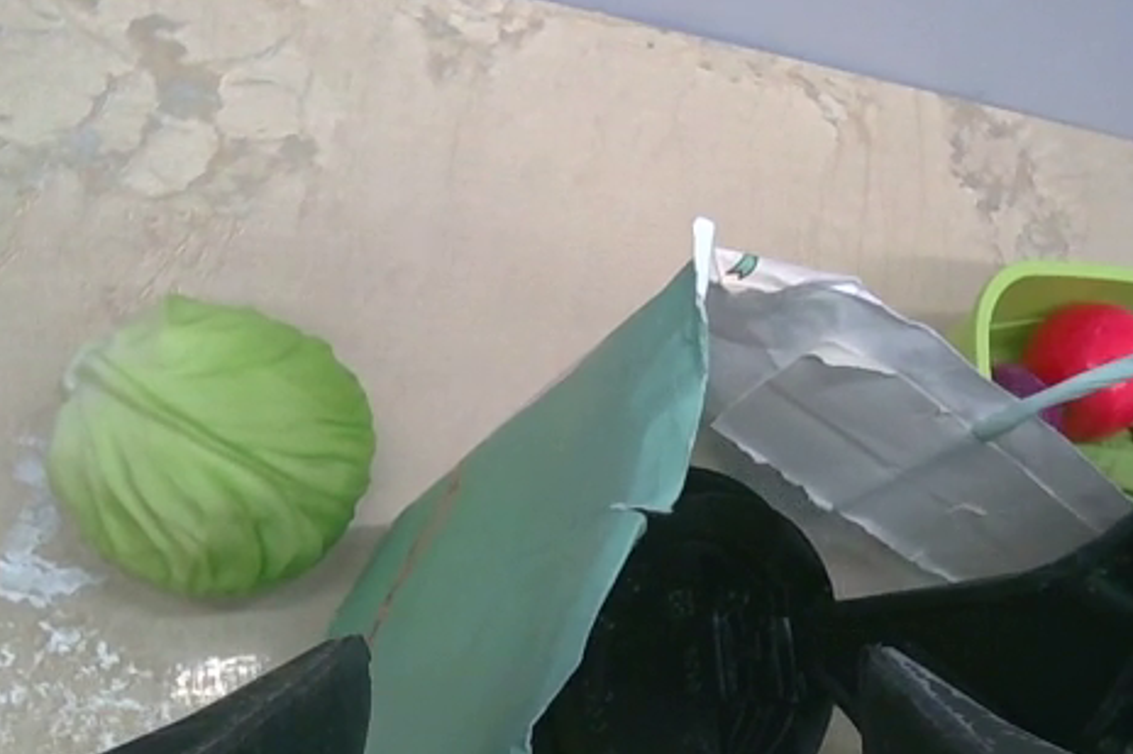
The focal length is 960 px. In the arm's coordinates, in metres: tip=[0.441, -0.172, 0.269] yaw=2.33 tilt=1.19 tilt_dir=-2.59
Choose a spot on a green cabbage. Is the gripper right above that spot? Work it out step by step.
Green cabbage: at (216, 433)
Where the gripper would land: (335, 743)
Error right in the image ≈ -0.058 m
Error up in the image ≈ 0.085 m
Image right, in the arm's axes = (cos(yaw), sin(yaw)) = (cos(2.33), sin(2.33)) = (-0.688, 0.725)
Image up, in the arm's axes = (-sin(yaw), cos(yaw)) = (-0.725, -0.688)
Move = error right * image right + error up * image up = -0.058 * (-0.688, 0.725) + 0.085 * (-0.725, -0.688) = (-0.022, -0.101) m
Goal = tip + move = (0.441, -0.172) + (-0.022, -0.101) = (0.419, -0.273) m
Length of the move = sqrt((-0.022)^2 + (-0.101)^2) = 0.103 m
Lined up (within 0.02 m)? 0.103 >= 0.02, so no
